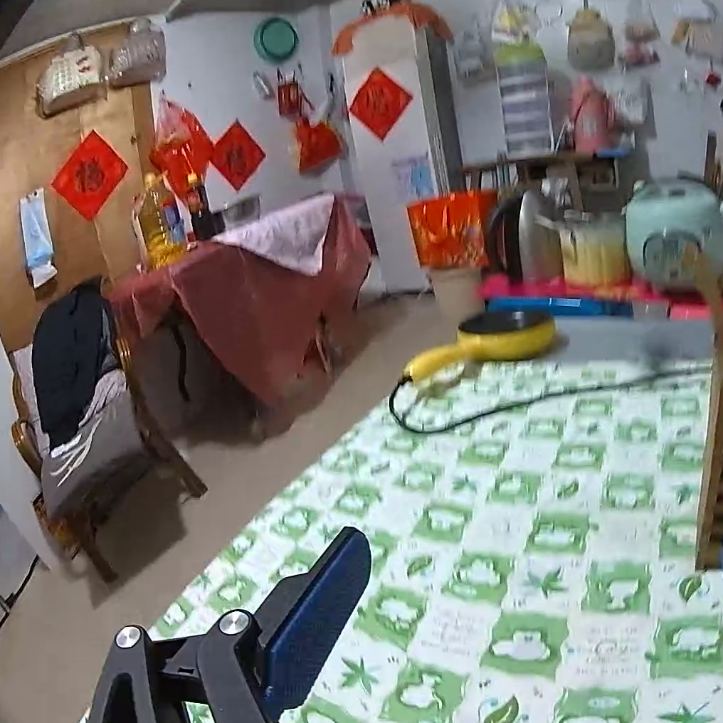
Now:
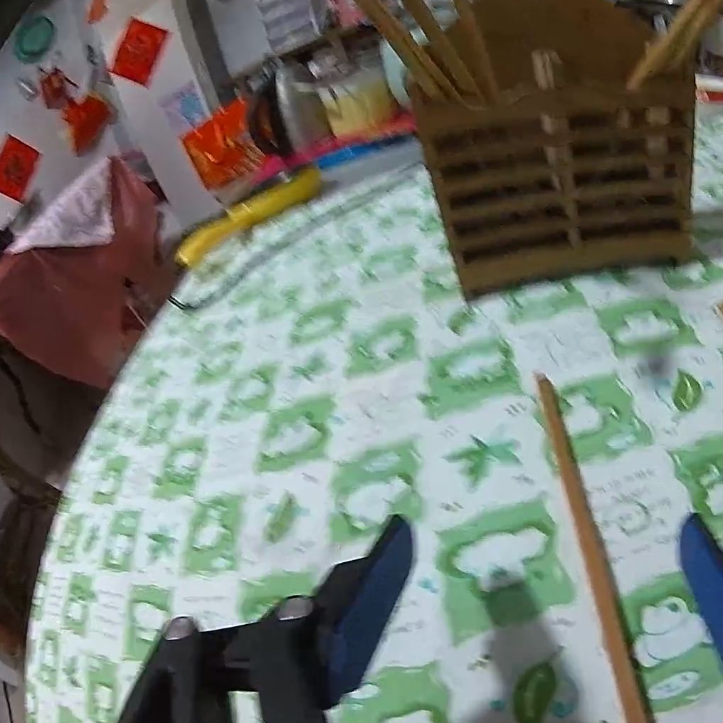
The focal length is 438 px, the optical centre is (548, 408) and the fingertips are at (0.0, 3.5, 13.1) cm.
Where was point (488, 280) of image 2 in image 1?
[720, 558]
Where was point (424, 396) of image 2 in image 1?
[649, 655]
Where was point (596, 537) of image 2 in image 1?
out of view
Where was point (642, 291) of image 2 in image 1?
out of view
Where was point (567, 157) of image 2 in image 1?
out of view
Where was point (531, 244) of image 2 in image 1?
out of view
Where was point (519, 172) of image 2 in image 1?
out of view
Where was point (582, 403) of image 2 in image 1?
out of view
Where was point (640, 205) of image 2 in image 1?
out of view
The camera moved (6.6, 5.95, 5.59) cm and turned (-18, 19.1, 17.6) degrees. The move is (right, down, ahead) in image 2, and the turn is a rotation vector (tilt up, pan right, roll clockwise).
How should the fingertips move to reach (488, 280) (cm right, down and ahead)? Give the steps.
In image 1: (720, 558)
Lens distortion: too large to triangulate
Estimated depth ~ 24.3 cm
Right of the camera ~ -3.4 cm
Down from the camera ~ -7.4 cm
From the fingertips = (right, down, depth) - fingertips = (-3.4, -7.4, 24.3) - (0.0, 3.5, 13.1) = (-3.4, -10.9, 11.2) cm
Between the fingers? no
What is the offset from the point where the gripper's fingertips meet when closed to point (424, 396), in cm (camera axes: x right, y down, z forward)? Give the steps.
In image 1: (649, 655)
Lens distortion: too large to triangulate
Estimated depth ~ 20.3 cm
Right of the camera ~ -5.9 cm
Down from the camera ~ -0.6 cm
From the fingertips = (right, down, depth) - fingertips = (-5.9, -0.6, 20.3) - (0.0, 3.5, 13.1) = (-5.9, -4.1, 7.2) cm
Between the fingers? no
